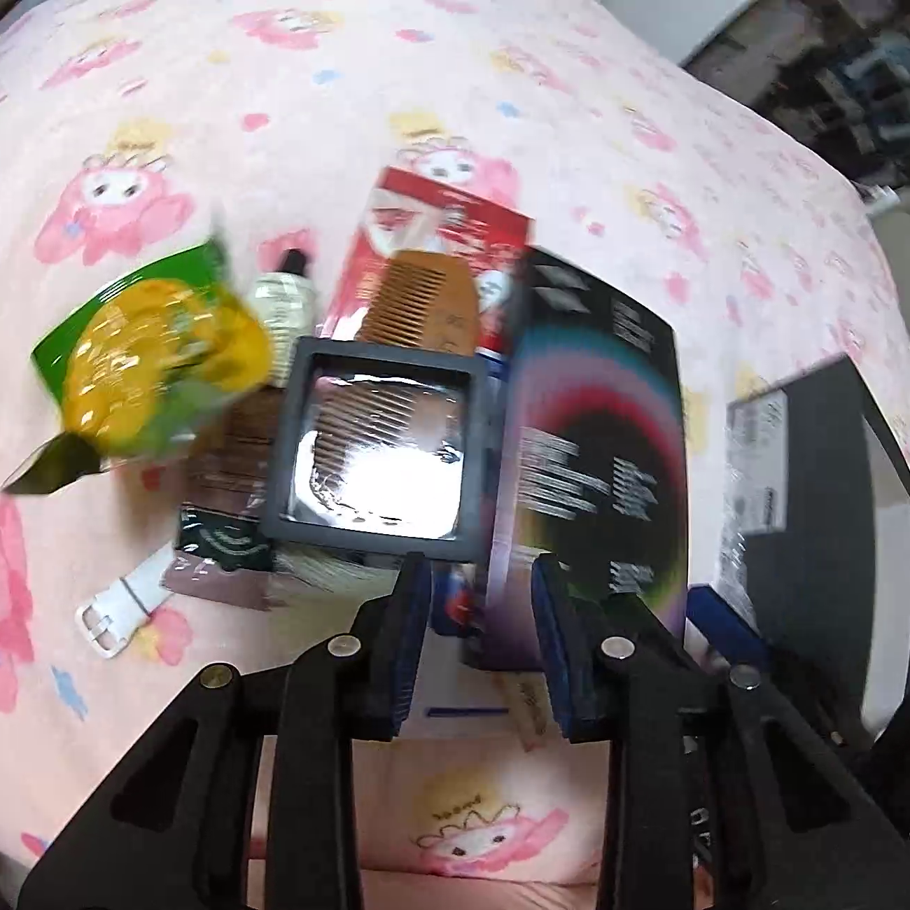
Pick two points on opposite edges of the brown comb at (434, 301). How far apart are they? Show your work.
Real size ≈ 4.1 cm
Endpoints: (374, 294), (479, 307)
Apparent size = √((479 - 374)² + (307 - 294)²) = 106 px
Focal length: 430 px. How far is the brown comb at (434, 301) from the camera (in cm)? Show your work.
Depth = focal length · real size / apparent size = 430 · 4.1 / 106 = 16.6 cm
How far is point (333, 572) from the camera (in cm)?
13.6
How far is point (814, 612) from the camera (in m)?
0.164
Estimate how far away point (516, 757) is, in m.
0.156
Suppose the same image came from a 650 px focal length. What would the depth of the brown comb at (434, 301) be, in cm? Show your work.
Depth = focal length · real size / apparent size = 650 · 4.1 / 106 = 25.1 cm
